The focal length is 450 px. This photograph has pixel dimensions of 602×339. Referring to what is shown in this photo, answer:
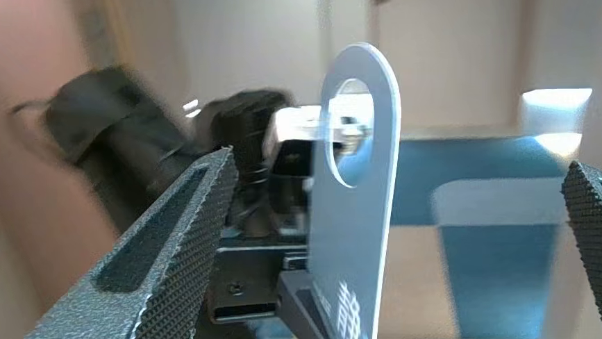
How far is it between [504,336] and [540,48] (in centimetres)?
204.0

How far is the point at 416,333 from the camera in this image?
4.568ft

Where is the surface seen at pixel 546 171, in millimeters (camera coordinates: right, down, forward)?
(1323, 7, 2279)

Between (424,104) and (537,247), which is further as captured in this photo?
(424,104)

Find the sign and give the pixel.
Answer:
(349, 253)

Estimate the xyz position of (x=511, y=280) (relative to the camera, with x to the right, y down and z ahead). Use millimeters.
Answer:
(774, 410, 1555)

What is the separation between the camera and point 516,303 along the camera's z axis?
1447 millimetres

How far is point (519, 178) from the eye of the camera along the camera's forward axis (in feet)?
7.374

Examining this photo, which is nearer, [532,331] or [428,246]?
[532,331]

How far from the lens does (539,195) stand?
6.791ft

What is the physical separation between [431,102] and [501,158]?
615 mm

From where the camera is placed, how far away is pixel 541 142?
102.24 inches

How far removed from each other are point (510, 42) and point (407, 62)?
649mm

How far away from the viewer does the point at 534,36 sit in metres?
2.651

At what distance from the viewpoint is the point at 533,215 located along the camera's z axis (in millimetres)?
1928

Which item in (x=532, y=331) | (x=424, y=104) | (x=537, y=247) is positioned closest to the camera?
(x=532, y=331)

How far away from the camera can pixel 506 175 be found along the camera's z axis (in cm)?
230.1

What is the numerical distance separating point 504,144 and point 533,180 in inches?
19.77
